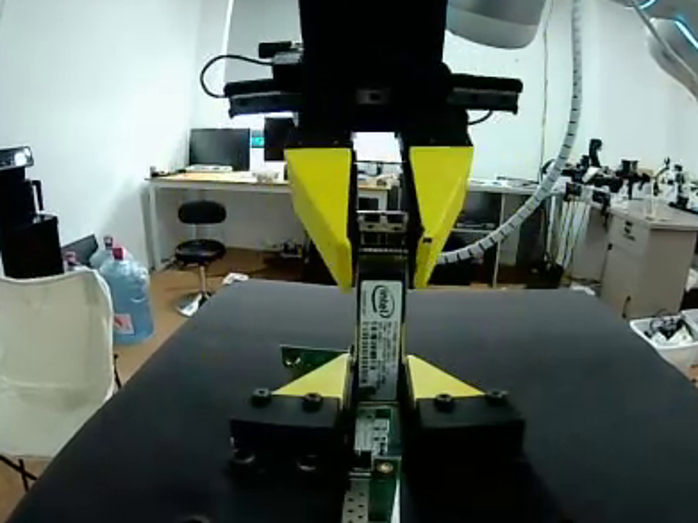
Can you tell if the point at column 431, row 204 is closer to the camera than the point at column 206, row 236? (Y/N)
Y

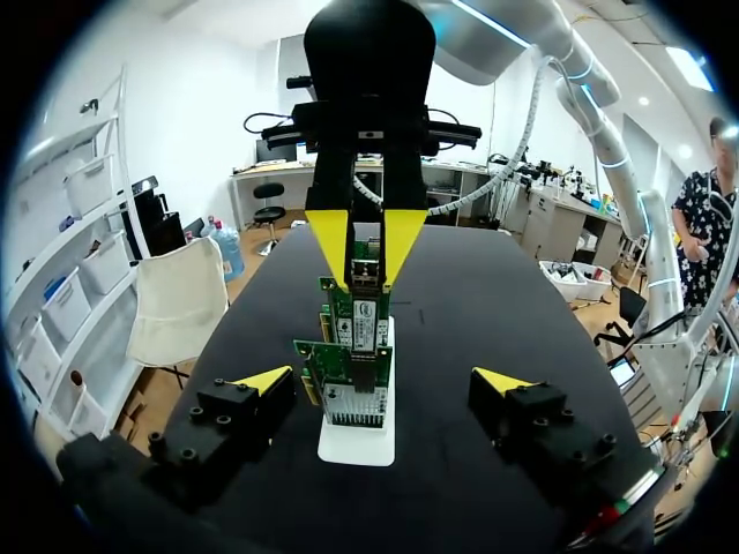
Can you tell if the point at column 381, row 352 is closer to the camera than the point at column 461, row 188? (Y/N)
Y

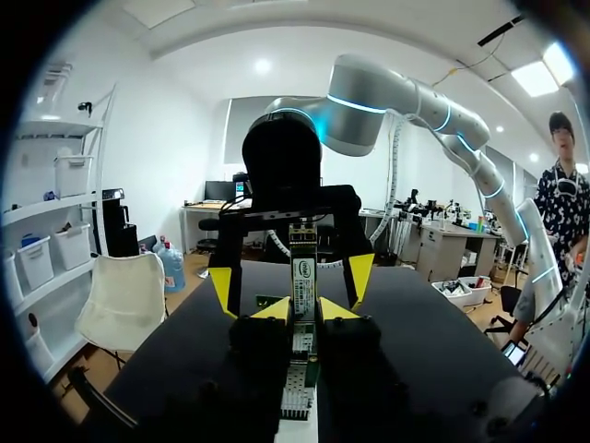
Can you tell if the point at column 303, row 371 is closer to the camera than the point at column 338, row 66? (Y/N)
Y

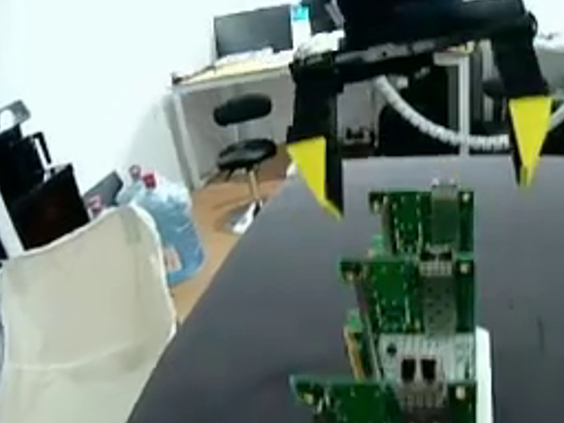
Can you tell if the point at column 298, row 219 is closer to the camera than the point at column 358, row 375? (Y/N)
N

